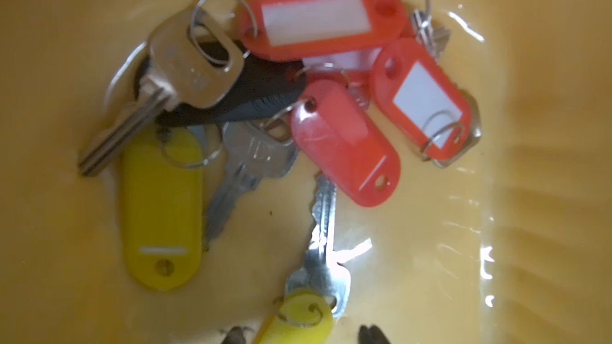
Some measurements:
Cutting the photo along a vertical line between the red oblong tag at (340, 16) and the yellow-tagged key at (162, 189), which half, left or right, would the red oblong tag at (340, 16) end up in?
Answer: right
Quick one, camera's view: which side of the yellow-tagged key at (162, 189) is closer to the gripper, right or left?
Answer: right
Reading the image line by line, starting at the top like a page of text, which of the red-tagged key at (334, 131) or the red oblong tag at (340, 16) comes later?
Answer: the red-tagged key
